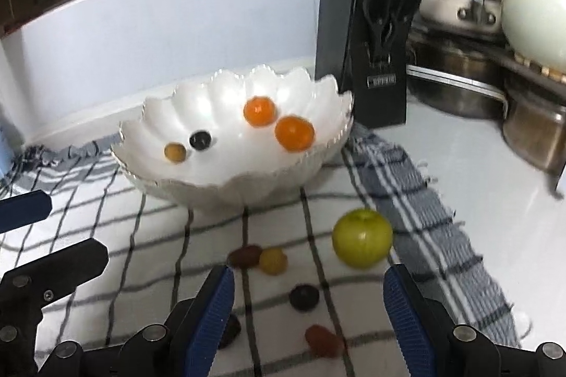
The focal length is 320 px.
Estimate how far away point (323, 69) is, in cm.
46.6
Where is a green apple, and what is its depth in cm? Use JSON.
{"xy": [363, 238], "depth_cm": 23.3}
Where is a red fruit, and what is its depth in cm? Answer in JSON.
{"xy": [323, 340], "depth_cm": 19.7}
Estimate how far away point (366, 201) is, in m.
0.32
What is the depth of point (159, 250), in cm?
28.0
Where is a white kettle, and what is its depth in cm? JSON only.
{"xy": [560, 23], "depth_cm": 22.3}
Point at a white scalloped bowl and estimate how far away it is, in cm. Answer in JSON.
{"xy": [158, 169], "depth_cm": 35.8}
